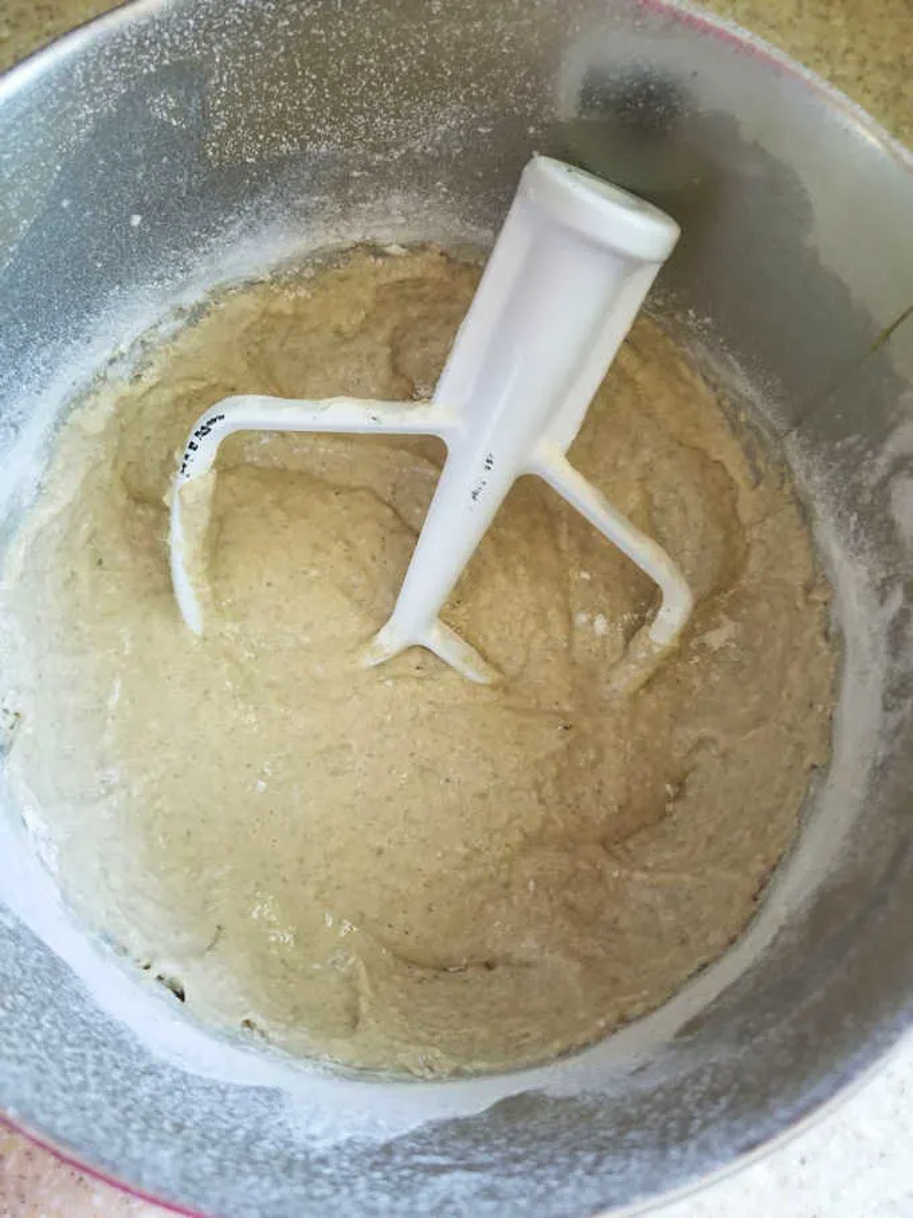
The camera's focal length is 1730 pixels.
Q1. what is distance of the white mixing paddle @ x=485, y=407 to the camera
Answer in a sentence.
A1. Along the camera's viewing axis, the white mixing paddle @ x=485, y=407 is 40.1 centimetres out.

